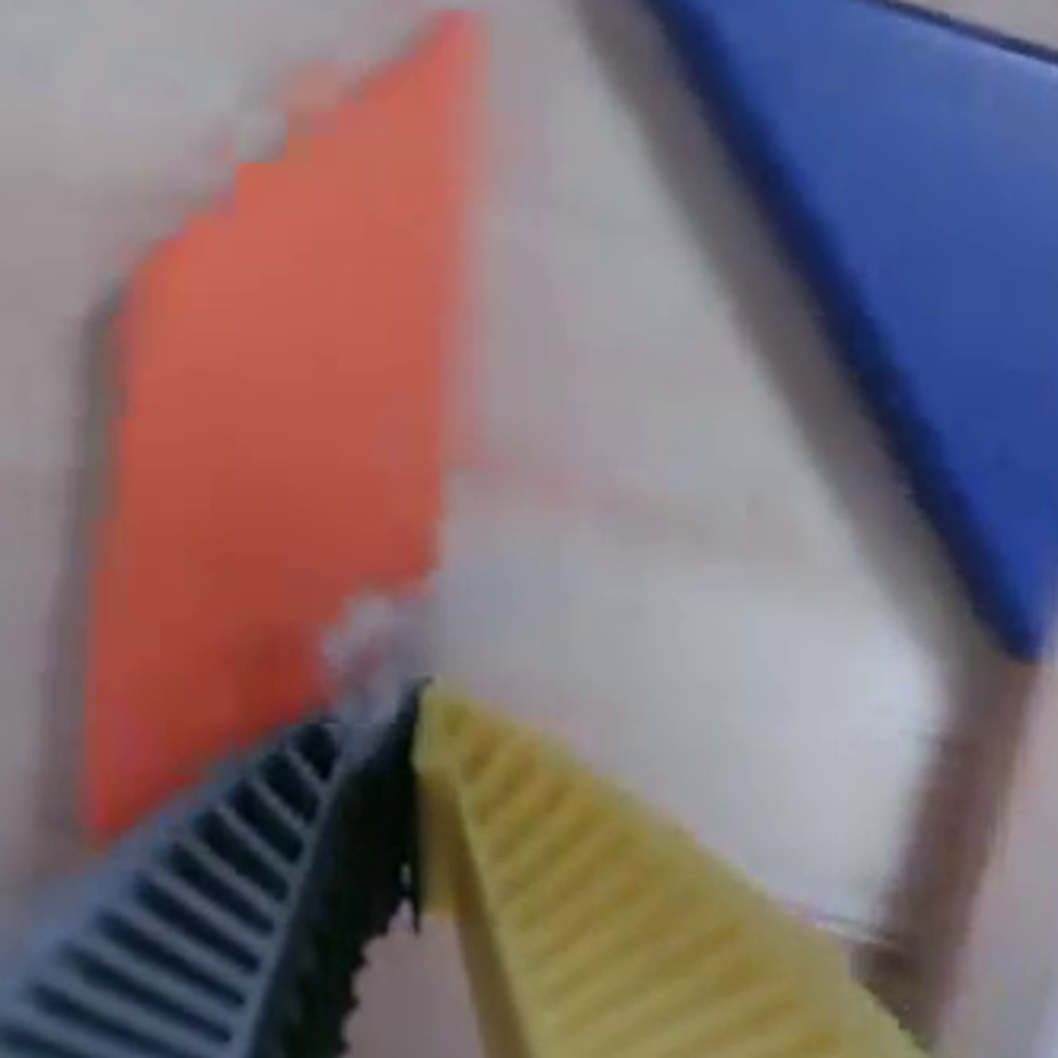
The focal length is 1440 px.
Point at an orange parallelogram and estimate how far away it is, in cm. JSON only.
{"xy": [285, 438], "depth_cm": 12.1}
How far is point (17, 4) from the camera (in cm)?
11.6
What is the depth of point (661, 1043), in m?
0.087
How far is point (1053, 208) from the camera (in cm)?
12.1
